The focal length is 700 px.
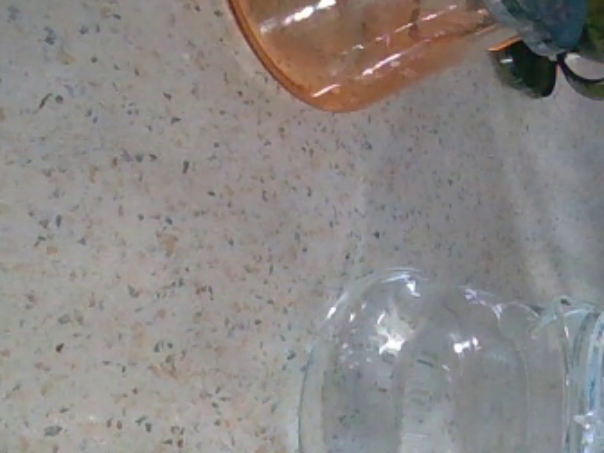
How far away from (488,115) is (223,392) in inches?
9.23

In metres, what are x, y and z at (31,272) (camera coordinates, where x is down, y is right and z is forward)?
(0.011, -0.066, 0.173)

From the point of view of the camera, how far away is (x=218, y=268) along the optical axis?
221mm

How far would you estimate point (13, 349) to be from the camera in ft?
0.555

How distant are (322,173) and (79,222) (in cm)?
10.6

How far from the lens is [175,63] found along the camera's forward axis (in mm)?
212

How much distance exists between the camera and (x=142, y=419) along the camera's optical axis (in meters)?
0.197

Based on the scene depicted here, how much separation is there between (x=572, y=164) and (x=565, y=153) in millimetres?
16

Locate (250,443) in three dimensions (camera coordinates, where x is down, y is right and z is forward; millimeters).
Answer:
(69, -16, 228)

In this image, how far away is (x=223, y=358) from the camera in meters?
0.221

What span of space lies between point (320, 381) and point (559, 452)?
9.2 cm

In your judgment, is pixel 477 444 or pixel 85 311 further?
pixel 477 444

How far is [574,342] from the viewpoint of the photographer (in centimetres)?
19.8

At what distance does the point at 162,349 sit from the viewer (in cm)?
20.3

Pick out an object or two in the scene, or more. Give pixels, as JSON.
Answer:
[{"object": "clear glass carafe", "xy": [446, 432]}]

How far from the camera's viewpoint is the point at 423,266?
318mm

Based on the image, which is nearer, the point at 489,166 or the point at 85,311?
the point at 85,311

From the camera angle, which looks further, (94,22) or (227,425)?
(227,425)
